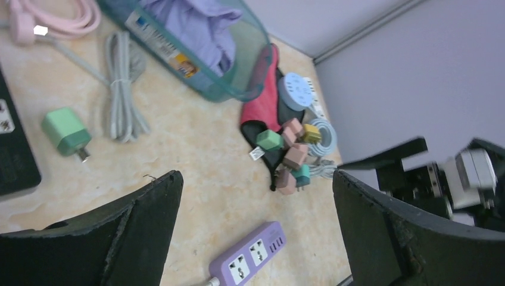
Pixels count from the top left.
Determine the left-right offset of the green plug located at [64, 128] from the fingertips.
left 21.1 centimeters

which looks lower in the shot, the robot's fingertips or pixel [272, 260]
pixel [272, 260]

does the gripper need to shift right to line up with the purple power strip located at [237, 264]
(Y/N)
N

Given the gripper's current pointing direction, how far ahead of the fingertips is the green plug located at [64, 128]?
11.0 centimeters

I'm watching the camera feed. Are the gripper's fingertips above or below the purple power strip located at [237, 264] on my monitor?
above

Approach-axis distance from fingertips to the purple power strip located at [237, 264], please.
3.0 centimeters

